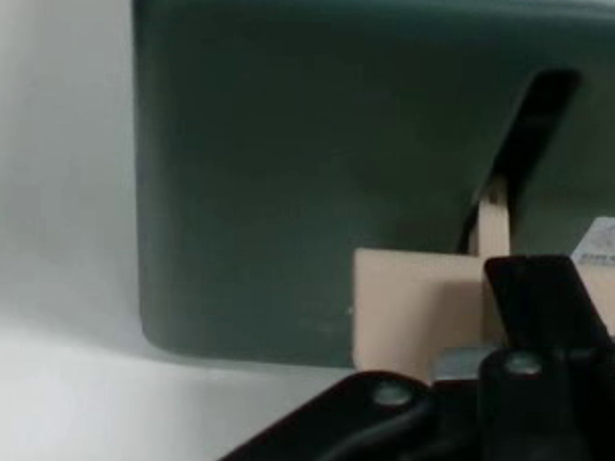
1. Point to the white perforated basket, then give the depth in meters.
can't see any white perforated basket
2. For this image, determine the depth of the spot at pixel [63, 179].
0.338 metres
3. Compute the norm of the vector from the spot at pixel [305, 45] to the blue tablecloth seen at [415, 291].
blue tablecloth not found
4. Please compute the straight-line distance between the spot at pixel [579, 173] and the spot at pixel [337, 141].
0.042 metres
